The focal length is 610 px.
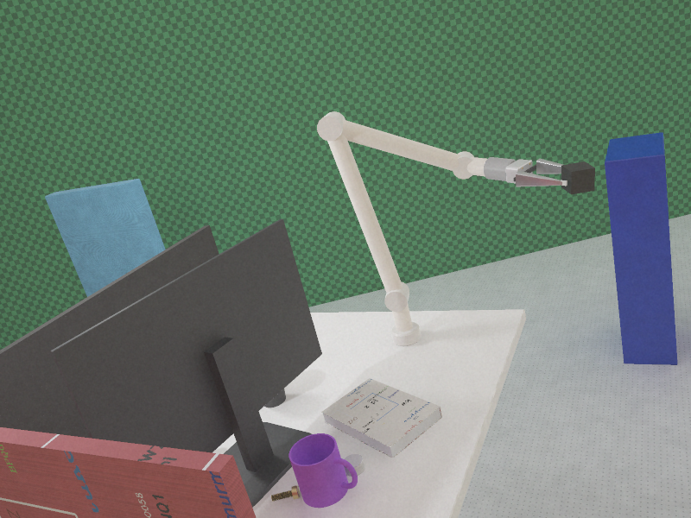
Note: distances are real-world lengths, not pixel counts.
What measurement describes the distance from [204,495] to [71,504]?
0.19m

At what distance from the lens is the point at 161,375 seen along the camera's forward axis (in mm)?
1045

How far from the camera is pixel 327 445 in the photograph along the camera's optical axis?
1.12m

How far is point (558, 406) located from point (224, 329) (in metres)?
1.94

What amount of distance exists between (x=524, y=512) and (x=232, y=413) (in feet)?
4.73

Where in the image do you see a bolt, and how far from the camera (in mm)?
(288,494), 1104 mm

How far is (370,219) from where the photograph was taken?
1.43 m

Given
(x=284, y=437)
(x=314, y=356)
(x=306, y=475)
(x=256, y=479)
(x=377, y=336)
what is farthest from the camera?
(x=377, y=336)

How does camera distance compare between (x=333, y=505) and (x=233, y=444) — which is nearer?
(x=333, y=505)

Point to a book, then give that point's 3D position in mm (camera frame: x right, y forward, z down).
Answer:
(382, 416), at (74, 1232, 318)

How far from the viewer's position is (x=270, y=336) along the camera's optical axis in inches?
49.42

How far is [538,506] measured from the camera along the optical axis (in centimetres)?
215.8

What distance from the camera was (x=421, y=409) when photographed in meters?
1.22

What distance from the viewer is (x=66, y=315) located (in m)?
1.43

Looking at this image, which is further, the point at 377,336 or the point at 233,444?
the point at 377,336

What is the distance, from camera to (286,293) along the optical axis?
1.29m

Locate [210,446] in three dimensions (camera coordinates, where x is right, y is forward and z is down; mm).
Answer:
(-251, 1133, 349)

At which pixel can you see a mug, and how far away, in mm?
(323, 475), 1050 mm

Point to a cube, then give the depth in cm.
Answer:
(578, 177), 128.9 cm

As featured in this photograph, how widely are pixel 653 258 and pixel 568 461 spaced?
3.008 feet

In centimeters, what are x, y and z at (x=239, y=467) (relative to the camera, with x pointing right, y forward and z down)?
(-21.1, 121.7, 41.6)
